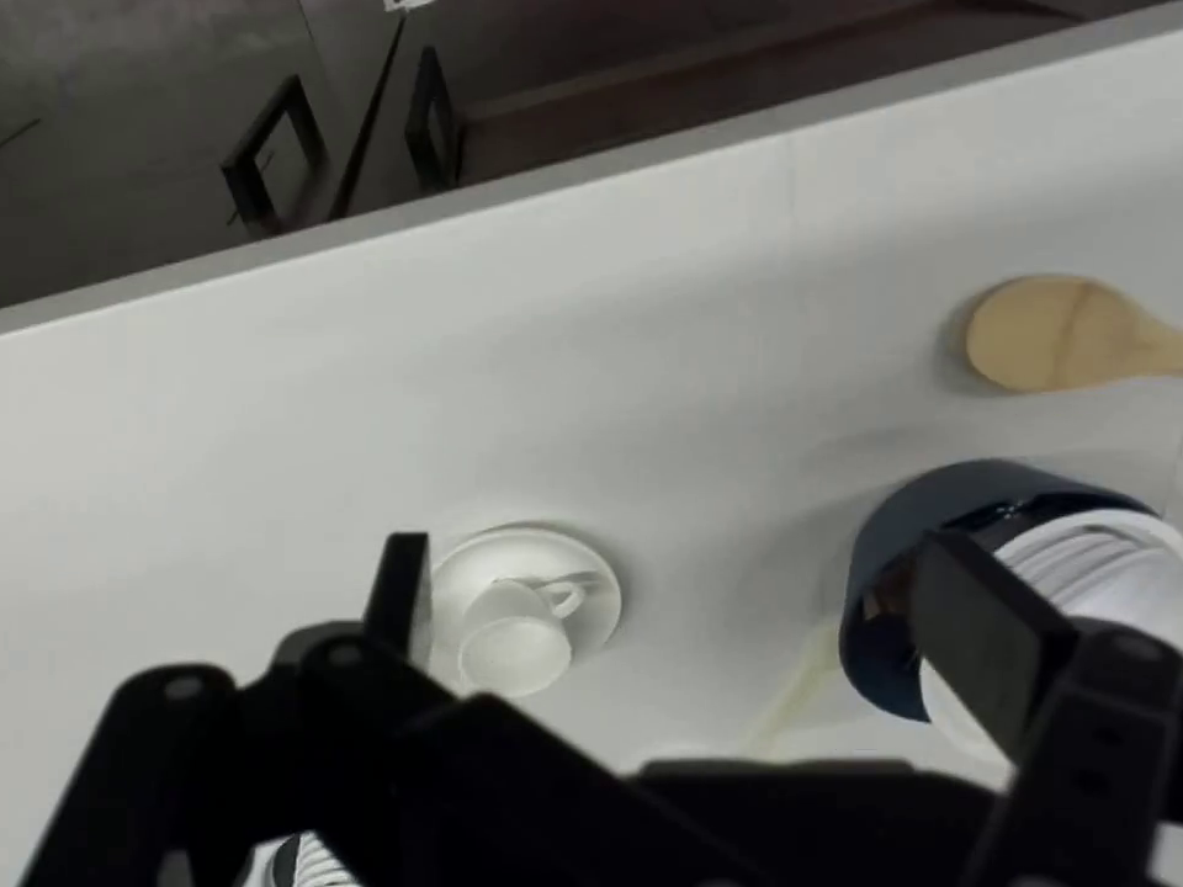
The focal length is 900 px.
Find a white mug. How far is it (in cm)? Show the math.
Pixel: (515, 648)
Edge pixels: (461, 621), (571, 645)
Size in the image = sqrt((571 - 461)^2 + (645 - 621)^2) = 113 px
True size ≈ 6.7 cm
Depth = focal length * true size / size in the image = 900 * 6.7 / 113 = 53.4 cm
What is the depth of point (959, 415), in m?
0.478
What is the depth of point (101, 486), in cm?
49.0
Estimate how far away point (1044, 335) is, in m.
0.445
